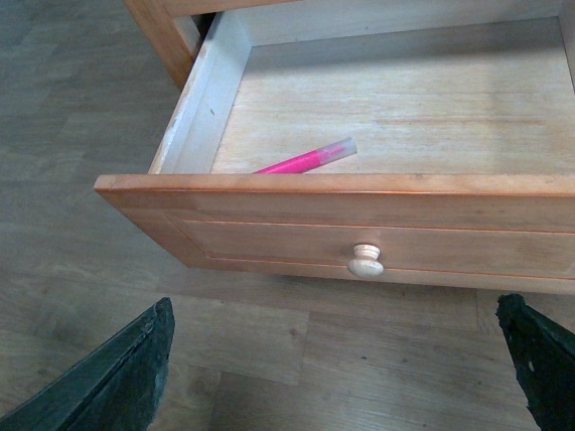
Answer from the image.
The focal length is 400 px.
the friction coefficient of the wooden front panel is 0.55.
Operator: Work out how far the point at (531, 245) is from the camera's viewpoint.
Robot: 24.1 centimetres
Operator: what is distance between the round knob at (367, 260) and the open drawer at (378, 229)
Robot: 2.7 centimetres
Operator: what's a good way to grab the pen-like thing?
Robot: pinch it gently across its barrel
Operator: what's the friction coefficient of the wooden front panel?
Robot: the wooden front panel has a friction coefficient of 0.55.
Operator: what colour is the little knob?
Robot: off-white
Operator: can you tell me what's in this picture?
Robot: a gripper is above an open wooden drawer with a pink marker-like object inside, over a grey-brown wood-look floor.
Operator: depth from camera for the point at (12, 46)
Robot: 137.9 centimetres
